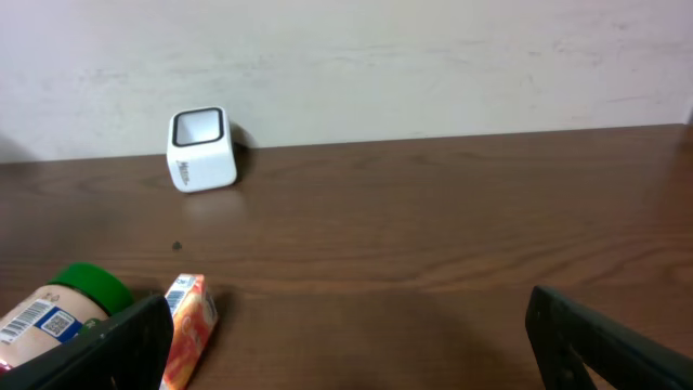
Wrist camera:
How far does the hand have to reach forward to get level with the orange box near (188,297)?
12.9 centimetres
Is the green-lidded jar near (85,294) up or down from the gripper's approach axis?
down
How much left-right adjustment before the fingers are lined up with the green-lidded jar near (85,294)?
19.2 centimetres to the left
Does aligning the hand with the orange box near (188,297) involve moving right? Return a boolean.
false
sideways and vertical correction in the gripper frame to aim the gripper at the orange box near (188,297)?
11.4 centimetres to the left and 10.4 centimetres down
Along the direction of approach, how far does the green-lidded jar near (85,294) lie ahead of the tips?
13.0 centimetres
